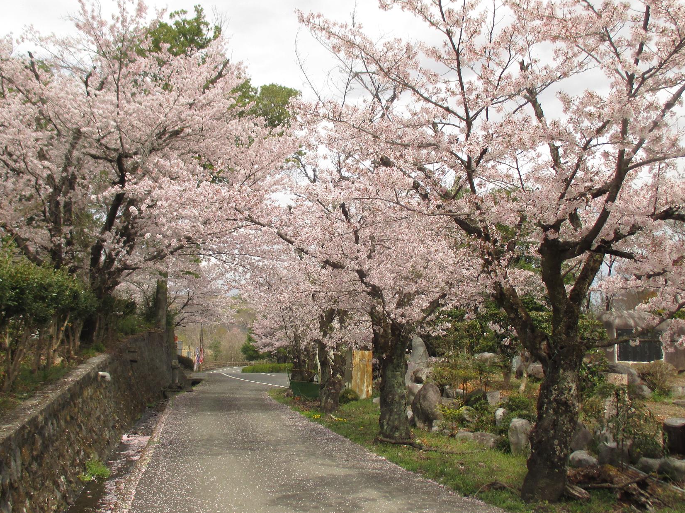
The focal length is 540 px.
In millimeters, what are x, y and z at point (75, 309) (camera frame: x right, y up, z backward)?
(-4699, -924, -9495)

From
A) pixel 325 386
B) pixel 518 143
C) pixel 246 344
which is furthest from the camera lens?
pixel 246 344

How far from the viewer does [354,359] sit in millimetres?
18613

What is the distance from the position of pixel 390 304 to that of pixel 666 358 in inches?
307

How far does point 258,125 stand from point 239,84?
129 centimetres

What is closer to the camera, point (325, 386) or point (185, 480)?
point (185, 480)

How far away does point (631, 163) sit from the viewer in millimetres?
6505

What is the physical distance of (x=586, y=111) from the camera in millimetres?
6011

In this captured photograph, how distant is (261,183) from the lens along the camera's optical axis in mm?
14083

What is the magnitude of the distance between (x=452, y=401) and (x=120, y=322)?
10.0 m

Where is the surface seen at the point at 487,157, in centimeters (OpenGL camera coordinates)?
(181, 125, -687)

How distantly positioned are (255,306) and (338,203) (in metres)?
14.8

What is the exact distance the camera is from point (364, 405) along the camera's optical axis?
16.2 metres

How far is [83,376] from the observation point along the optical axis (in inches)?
343

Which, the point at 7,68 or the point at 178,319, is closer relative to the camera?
the point at 7,68

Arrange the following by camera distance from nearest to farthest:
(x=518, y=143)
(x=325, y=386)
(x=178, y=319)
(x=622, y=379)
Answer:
(x=518, y=143) → (x=622, y=379) → (x=325, y=386) → (x=178, y=319)

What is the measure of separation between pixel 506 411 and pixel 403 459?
2635 mm

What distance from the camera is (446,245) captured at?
34.9ft

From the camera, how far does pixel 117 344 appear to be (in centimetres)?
1428

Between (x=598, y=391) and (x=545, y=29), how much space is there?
250 inches

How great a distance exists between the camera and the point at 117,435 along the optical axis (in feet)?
34.8

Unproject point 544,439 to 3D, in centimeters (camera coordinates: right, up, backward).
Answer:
(234, -213, -638)

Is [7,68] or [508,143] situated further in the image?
[7,68]
